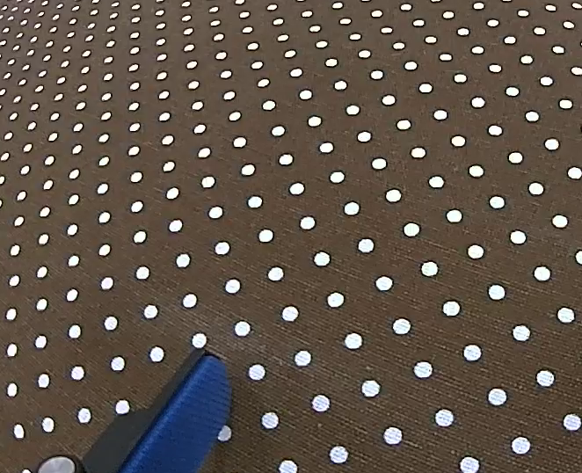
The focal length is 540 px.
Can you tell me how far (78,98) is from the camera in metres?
0.194

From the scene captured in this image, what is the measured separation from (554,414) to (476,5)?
0.478 ft

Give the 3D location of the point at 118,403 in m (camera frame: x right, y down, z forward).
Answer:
(-0.044, 0.040, 0.124)

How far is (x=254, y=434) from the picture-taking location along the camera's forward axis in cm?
11.2

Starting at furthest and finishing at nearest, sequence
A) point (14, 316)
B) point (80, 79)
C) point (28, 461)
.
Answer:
point (80, 79)
point (14, 316)
point (28, 461)

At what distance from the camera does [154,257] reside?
144mm

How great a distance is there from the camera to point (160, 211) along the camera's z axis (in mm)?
152

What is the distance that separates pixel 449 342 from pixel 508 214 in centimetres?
3.7

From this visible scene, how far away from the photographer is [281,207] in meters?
0.143

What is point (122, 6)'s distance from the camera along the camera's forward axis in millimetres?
227

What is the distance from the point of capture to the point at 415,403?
108 mm

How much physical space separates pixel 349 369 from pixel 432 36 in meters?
0.116

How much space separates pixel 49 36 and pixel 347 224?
7.34 inches

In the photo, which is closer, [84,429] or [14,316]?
[84,429]

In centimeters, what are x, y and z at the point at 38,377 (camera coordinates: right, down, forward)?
(-7.1, 3.7, 13.3)

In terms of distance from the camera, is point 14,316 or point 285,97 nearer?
point 14,316

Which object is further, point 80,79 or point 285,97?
point 80,79

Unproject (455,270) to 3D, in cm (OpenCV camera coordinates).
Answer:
(3.8, 0.8, 12.2)

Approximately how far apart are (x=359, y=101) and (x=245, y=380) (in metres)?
0.088

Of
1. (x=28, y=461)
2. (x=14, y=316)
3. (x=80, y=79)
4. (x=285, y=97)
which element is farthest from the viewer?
(x=80, y=79)

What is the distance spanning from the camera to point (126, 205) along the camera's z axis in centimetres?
15.7

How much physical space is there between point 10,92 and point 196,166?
11.9 cm

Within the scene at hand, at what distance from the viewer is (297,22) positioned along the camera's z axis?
18.9 cm
